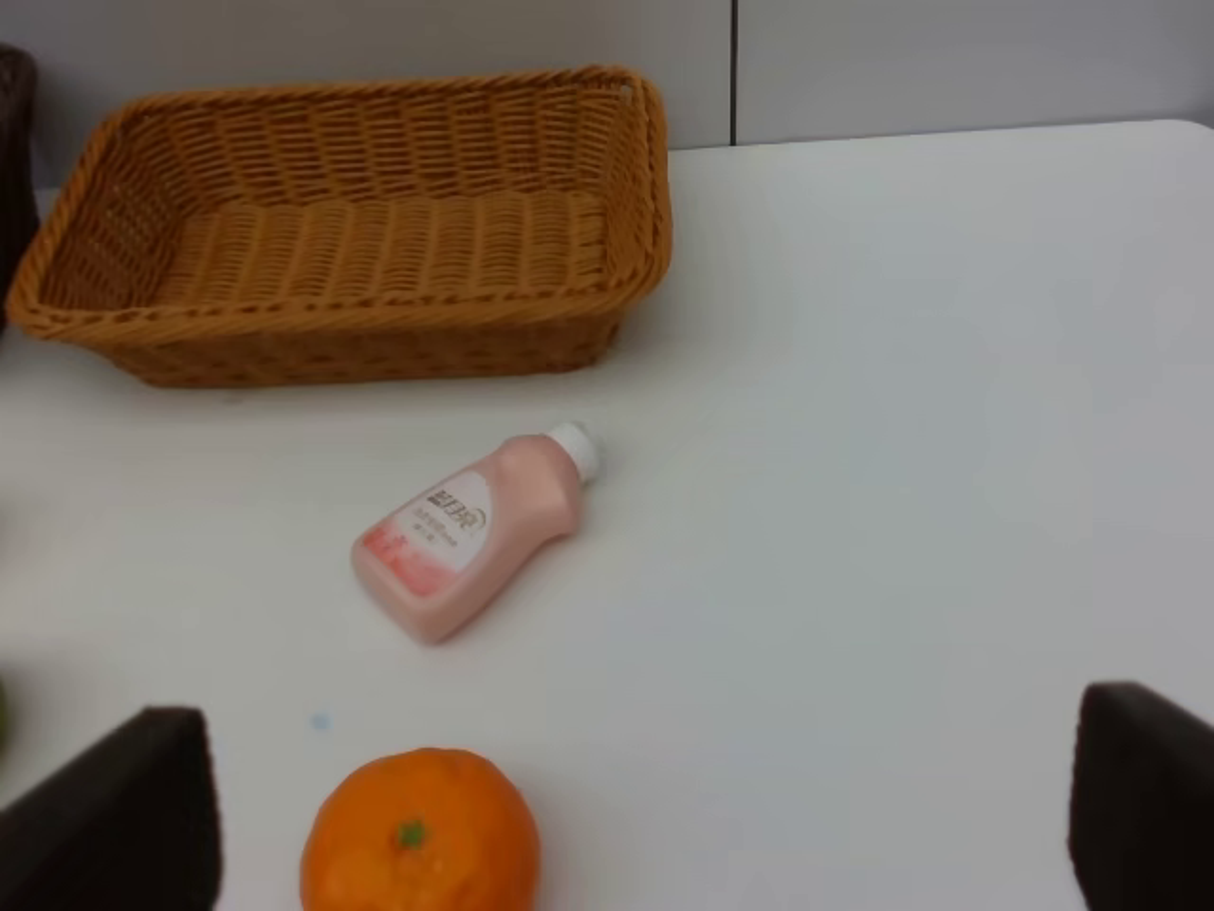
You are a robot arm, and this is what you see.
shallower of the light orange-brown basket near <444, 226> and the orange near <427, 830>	The orange.
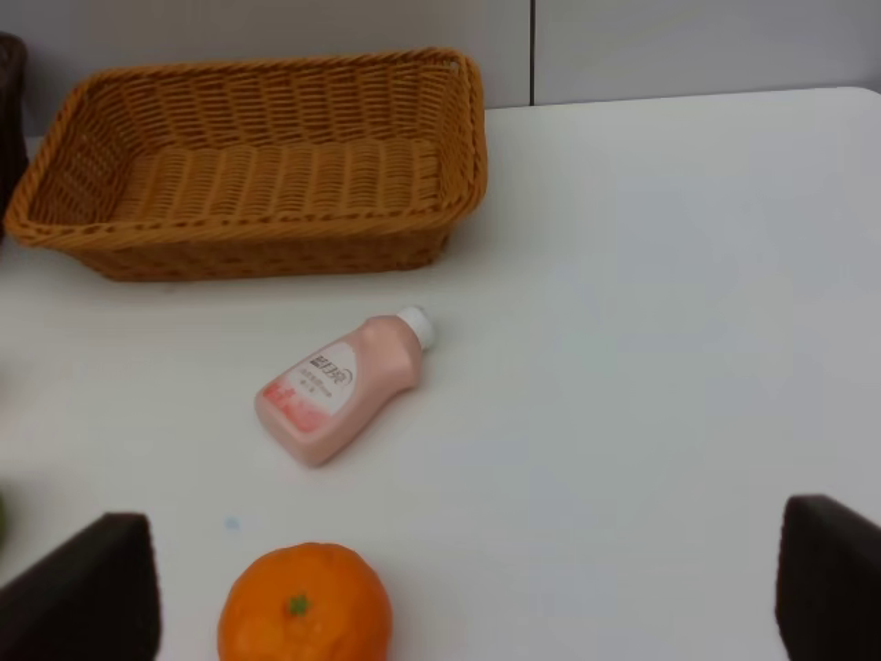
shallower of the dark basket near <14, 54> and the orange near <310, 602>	The orange.
